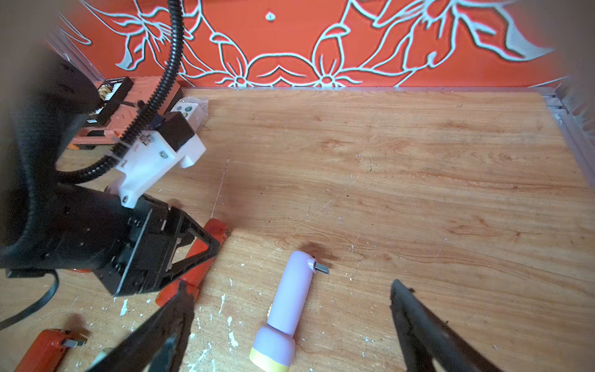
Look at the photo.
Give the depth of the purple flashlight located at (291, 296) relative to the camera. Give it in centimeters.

~25 cm

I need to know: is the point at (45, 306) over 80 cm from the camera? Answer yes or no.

No

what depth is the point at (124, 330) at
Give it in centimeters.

~29 cm

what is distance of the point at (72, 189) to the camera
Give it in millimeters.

~153 mm

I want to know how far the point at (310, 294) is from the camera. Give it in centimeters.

~28 cm

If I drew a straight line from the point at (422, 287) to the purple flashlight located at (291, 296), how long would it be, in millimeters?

~167 mm

